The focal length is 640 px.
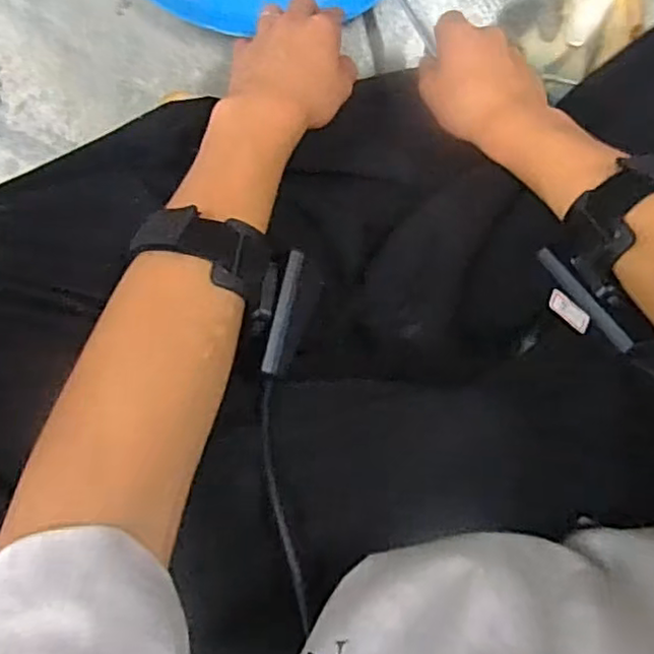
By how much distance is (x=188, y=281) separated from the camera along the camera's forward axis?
0.29 m

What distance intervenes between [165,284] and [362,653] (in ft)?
0.54

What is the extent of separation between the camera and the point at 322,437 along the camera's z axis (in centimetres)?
36.6

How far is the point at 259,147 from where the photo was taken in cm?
33.3

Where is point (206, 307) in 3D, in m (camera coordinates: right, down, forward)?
(-0.055, -0.014, 0.293)

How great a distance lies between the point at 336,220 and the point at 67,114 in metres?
0.25

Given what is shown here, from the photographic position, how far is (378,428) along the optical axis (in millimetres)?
392

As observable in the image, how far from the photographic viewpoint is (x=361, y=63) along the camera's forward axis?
498mm

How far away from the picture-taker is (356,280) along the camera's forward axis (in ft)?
1.36

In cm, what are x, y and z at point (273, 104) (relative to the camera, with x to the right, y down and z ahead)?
(-3.2, -13.2, 34.8)

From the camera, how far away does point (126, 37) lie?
0.47 m

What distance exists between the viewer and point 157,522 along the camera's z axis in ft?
0.91

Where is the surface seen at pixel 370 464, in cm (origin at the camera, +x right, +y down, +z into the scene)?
(2.2, 6.7, 38.0)

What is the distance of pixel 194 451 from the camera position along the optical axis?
29.8cm
